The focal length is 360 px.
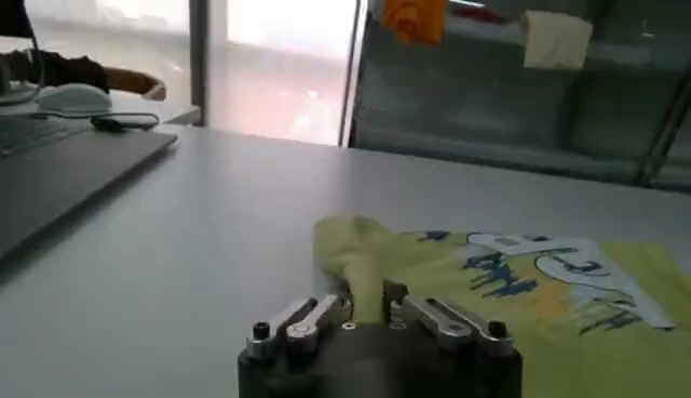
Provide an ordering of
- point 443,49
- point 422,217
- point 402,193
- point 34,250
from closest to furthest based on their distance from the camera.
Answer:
1. point 34,250
2. point 422,217
3. point 402,193
4. point 443,49

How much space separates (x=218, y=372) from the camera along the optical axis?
6.50 inches

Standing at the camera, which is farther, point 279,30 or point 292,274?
point 279,30

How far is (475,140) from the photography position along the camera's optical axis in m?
1.26

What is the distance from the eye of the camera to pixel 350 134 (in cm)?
105.5

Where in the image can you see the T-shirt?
(507,293)

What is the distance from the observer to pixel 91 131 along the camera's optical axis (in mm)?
447

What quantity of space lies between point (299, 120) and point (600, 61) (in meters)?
1.19

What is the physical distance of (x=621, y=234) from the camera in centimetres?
41.9

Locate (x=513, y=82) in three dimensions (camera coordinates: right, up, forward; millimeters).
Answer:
(694, 502, 1475)

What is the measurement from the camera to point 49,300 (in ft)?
0.63

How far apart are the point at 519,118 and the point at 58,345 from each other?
1.68 metres

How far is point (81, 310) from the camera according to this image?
0.614 feet

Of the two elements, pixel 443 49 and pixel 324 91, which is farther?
pixel 324 91

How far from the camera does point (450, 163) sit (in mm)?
623

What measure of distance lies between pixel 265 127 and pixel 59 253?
1.57 meters

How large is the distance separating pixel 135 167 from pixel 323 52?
139.6 cm

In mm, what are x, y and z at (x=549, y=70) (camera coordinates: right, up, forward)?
(836, 547, 1461)
